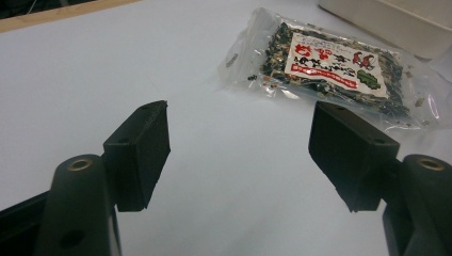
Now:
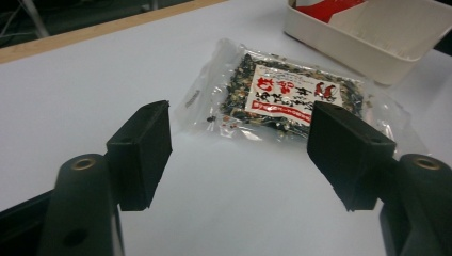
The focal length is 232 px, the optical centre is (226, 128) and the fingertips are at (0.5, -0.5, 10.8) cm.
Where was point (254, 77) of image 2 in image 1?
[291, 43]
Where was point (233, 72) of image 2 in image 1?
[271, 37]
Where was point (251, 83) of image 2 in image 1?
[289, 48]
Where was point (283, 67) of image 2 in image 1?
[319, 36]
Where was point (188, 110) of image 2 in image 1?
[229, 70]
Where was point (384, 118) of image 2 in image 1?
[425, 88]
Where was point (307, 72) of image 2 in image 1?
[344, 41]
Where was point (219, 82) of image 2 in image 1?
[257, 46]
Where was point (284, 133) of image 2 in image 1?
[323, 95]
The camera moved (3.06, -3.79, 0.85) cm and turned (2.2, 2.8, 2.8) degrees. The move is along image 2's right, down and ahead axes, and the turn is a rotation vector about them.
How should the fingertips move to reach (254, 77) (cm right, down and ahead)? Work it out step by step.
Match in image 1: (291, 43)
Lens distortion: small
With the camera's turn undone = (291, 43) rotated by (-2.2, -2.8, -2.8) degrees = (274, 51)
Disparity in y = 51 - 77 = -26 px
Pixels from centre = 51 - 128 = -77 px
Depth = (focal length * move down - pixels from centre * move ahead) / disparity = (232 * (-3.79) - (-77) * 0.85) / (-26) = (-879.28 - (-65.45)) / (-26) = -813.83 / (-26) = 31.3 cm
Right of the camera = (x - centre x) * depth / focal length = (254 - 226) * 31.3 / 232 = 3.8 cm
Down from the camera = (y - centre y) * depth / focal length = (77 - 128) * 31.3 / 232 = -6.9 cm
From the fingertips = (right, down, depth) - fingertips = (3.8, -6.9, 31.3) - (0.5, -0.5, 10.8) = (3.3, -6.4, 20.5) cm
Would closing now pinch that exact spot? no
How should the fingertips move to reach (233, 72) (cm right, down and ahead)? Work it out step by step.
Match in image 1: (271, 37)
Lens distortion: small
With the camera's turn undone = (271, 37) rotated by (-2.2, -2.8, -2.8) degrees = (255, 46)
Disparity in y = 46 - 72 = -26 px
Pixels from centre = 46 - 128 = -82 px
Depth = (focal length * move down - pixels from centre * move ahead) / disparity = (232 * (-3.79) - (-82) * 0.85) / (-26) = (-879.28 - (-69.7)) / (-26) = -809.58 / (-26) = 31.1 cm
Right of the camera ~ 1.1 cm
Down from the camera ~ -7.5 cm
From the fingertips = (right, down, depth) - fingertips = (1.1, -7.5, 31.1) - (0.5, -0.5, 10.8) = (0.6, -7.0, 20.3) cm
Would closing now pinch that exact spot? no
